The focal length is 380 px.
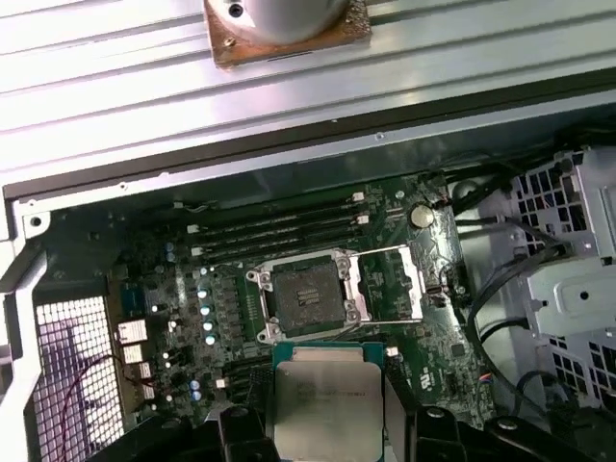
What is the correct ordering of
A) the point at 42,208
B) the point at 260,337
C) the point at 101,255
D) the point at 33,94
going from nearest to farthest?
the point at 42,208 < the point at 101,255 < the point at 260,337 < the point at 33,94

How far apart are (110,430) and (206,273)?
14.0cm

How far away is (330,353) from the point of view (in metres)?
0.153

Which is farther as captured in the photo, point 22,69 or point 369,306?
point 22,69

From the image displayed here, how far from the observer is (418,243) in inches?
13.54

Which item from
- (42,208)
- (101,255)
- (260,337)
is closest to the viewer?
(42,208)

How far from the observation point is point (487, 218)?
360 millimetres

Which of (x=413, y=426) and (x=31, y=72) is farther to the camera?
(x=31, y=72)

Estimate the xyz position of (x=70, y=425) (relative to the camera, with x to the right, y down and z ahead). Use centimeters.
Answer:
(-15.4, 12.5, 24.7)

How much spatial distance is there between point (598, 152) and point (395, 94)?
179mm

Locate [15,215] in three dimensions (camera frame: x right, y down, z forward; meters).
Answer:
(-0.155, -0.011, 0.201)

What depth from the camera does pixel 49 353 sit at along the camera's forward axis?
23.9 centimetres

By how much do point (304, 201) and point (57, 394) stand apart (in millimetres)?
231

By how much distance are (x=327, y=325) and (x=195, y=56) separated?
0.293 meters

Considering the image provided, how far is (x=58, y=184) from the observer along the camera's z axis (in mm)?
200

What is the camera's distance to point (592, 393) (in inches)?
11.65

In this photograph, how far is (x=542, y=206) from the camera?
1.037 feet

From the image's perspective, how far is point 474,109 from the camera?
19.8cm

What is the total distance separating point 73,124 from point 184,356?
253 mm

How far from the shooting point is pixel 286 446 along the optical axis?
0.491 feet

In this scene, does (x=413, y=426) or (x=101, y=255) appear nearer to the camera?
(x=413, y=426)

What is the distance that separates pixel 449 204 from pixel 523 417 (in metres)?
0.197

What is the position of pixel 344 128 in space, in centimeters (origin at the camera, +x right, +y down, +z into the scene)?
(2.0, -5.5, 19.9)
